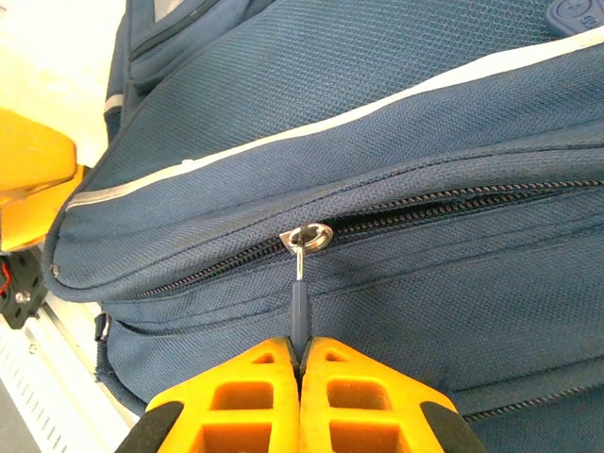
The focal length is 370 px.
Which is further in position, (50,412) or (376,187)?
(50,412)

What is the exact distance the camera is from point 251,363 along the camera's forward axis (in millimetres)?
78

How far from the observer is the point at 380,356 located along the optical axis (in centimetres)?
11.8

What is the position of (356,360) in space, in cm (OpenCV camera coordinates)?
(1.1, 2.9, 7.9)

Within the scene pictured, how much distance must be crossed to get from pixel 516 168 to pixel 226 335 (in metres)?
0.105

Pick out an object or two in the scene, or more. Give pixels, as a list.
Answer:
- navy backpack [377, 142]

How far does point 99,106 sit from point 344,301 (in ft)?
1.216

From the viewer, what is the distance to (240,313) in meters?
0.129

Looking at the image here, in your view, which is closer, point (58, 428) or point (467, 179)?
point (467, 179)

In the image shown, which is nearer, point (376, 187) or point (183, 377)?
point (376, 187)

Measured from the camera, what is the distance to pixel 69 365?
0.327 meters

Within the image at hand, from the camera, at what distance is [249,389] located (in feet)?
0.236

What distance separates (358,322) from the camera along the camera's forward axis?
120 mm

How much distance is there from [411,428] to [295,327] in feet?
0.124

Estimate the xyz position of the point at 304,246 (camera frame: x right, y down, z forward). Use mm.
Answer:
(0, 6, 105)

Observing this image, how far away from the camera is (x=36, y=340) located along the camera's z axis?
0.349m

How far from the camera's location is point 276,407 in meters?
0.062

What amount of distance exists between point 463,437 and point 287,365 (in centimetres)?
3.5
